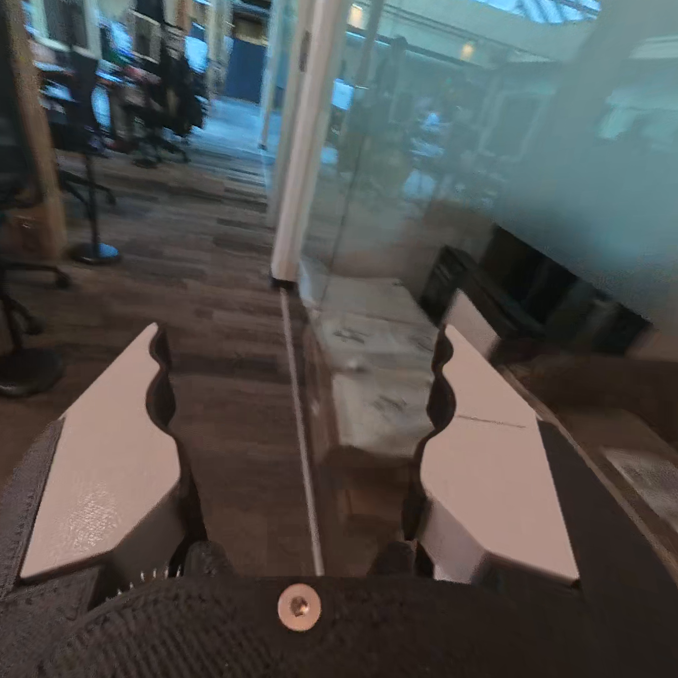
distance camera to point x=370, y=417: 117.3 cm
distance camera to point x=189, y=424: 121.8 cm
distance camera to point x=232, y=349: 161.9 cm
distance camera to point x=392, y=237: 215.0 cm
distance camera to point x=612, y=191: 50.3 cm
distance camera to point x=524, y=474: 7.6 cm
